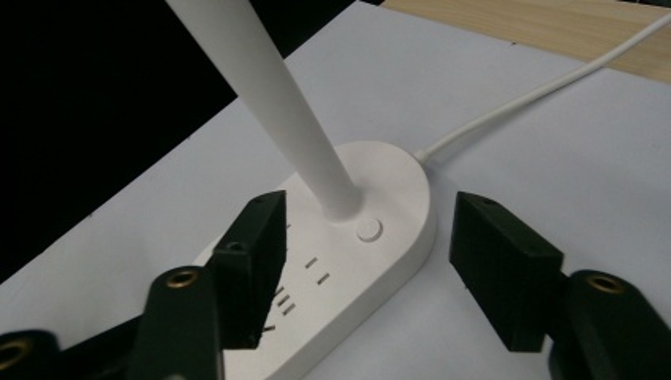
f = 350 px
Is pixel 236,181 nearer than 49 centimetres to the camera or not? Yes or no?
Yes
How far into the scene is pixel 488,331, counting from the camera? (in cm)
Roughly 17.1 centimetres from the viewpoint.
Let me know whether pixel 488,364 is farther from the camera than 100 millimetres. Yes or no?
Yes
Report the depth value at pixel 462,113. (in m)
Roughly 0.256 metres from the viewpoint.
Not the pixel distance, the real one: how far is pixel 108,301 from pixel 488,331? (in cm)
Estimated: 28.9 centimetres.
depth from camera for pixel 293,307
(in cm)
Close to 18.4 centimetres.
